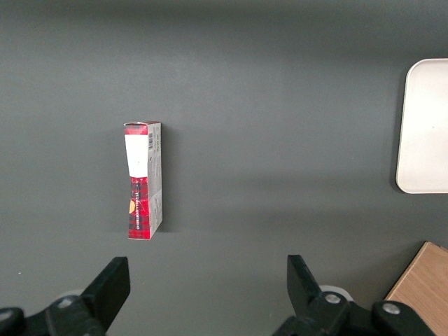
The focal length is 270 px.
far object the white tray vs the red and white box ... white tray
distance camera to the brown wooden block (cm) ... 52.8
